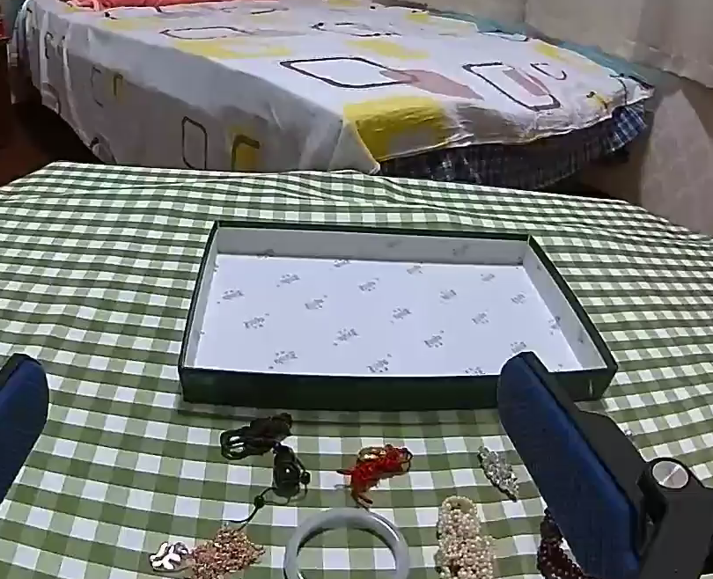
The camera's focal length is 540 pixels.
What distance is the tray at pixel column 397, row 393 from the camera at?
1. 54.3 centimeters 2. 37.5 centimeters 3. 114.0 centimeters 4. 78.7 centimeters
2. 37.5 centimeters
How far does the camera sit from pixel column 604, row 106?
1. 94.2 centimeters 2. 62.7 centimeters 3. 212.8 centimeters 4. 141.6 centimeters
4. 141.6 centimeters
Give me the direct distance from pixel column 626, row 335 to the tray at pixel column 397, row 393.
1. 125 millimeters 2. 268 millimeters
2. 268 millimeters
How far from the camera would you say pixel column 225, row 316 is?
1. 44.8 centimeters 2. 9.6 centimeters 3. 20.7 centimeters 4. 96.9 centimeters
1. 44.8 centimeters
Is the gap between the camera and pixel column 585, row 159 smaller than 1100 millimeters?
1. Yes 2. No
2. No
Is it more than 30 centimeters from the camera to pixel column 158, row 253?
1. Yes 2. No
1. Yes
